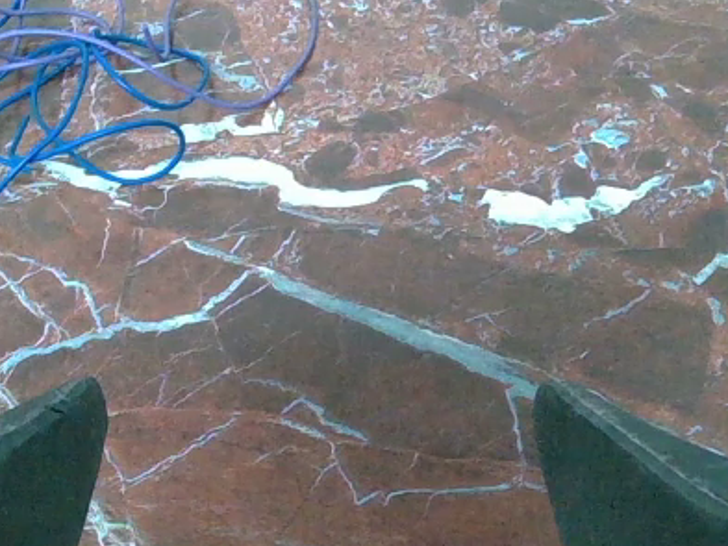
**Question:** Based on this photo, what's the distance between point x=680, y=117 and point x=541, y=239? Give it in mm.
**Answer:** Roughly 66 millimeters in a straight line.

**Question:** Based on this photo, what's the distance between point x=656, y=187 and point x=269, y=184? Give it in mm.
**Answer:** Roughly 120 millimeters in a straight line.

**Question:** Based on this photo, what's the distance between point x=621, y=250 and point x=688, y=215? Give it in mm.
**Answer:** Roughly 24 millimeters in a straight line.

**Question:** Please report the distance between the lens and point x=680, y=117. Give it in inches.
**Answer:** About 9.5 inches from the camera.

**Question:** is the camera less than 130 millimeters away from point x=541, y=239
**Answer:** No.

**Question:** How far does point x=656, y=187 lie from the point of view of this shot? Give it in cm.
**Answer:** The camera is 23.0 centimeters from point x=656, y=187.

